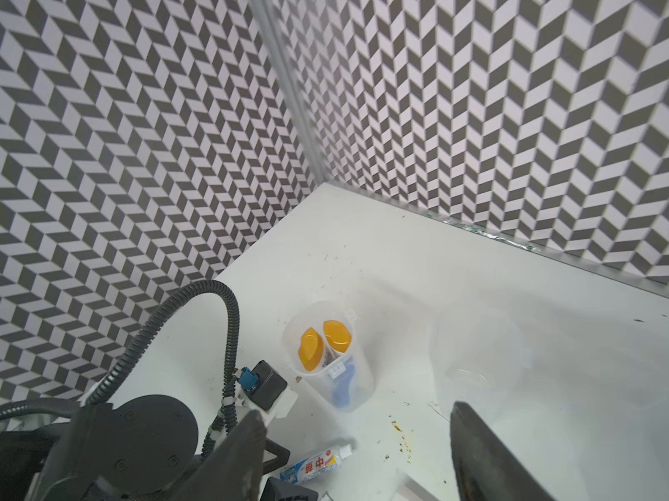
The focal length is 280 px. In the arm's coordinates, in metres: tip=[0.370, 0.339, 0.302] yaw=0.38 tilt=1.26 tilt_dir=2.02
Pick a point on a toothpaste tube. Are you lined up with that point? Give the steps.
Toothpaste tube: pixel (306, 468)
Going straight down, the gripper lands: below the picture
Offset right in the picture: about -0.109 m
Offset up in the picture: about 0.043 m
Picture right, in the arm's axes = (cos(yaw), sin(yaw)) = (cos(0.38), sin(0.38)) = (0.929, 0.371)
Picture up, in the arm's axes = (-sin(yaw), cos(yaw)) = (-0.371, 0.929)
Move = offset right * picture right + offset up * picture up = -0.109 * (0.929, 0.371) + 0.043 * (-0.371, 0.929) = (-0.117, 0.000) m
New position = tip + move = (0.370, 0.339) + (-0.117, 0.000) = (0.253, 0.339) m
Distance to move = sqrt((-0.117)^2 + 0.000^2) = 0.117 m
Lined up (within 0.02 m)? 0.117 >= 0.02, so no
